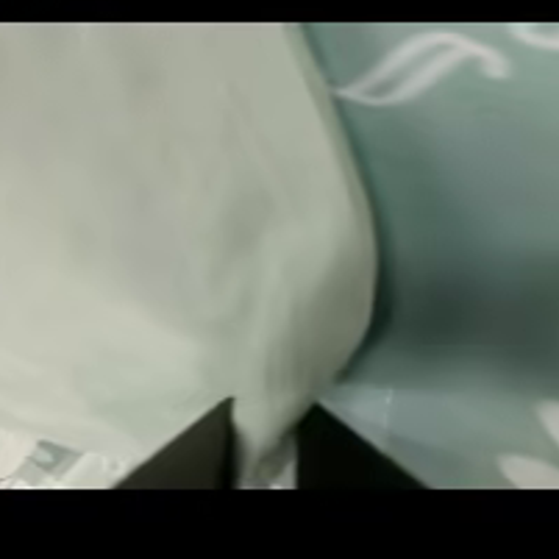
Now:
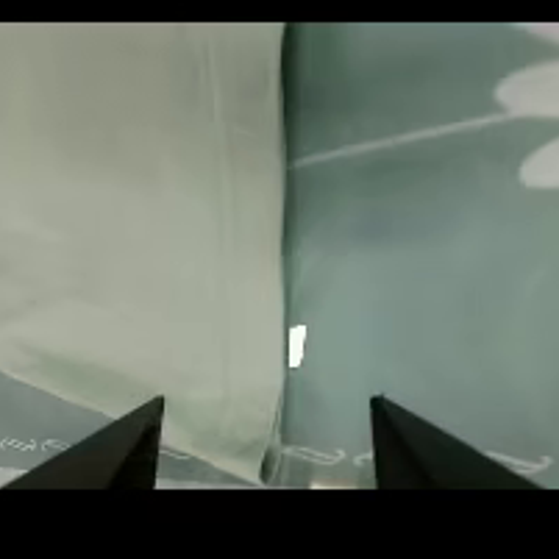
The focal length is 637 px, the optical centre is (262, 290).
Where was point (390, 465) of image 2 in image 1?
on the gripper
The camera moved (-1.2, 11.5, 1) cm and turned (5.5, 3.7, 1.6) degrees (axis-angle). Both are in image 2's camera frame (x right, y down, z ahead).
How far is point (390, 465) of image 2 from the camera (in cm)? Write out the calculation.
Same point in image 1: it moves with the camera, so can't triangulate
Depth ~ 17.7 cm
